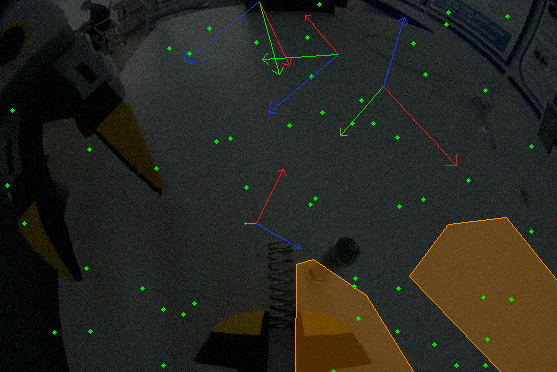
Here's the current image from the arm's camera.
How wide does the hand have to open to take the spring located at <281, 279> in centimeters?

1.6 cm.

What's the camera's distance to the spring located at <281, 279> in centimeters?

12.9 cm.

